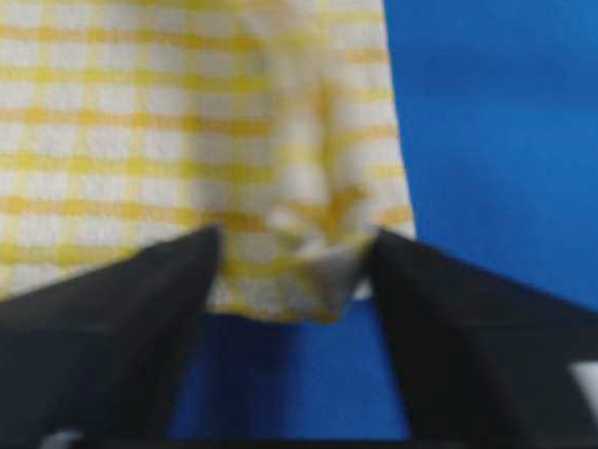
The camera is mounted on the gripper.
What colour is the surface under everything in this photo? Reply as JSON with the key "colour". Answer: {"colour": "blue"}
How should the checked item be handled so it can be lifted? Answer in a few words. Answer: Pinch a fold and lift gently.
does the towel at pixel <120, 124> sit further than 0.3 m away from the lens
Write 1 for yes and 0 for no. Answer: 0
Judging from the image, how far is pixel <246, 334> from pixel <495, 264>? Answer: ~0.076 m
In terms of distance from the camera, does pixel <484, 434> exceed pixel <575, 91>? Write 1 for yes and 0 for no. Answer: 0
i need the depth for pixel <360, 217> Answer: ~0.153 m
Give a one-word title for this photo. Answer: Gripping
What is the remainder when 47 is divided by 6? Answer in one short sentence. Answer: The remainder is 5.
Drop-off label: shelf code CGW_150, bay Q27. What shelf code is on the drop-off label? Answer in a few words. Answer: Shelf code CGW_150
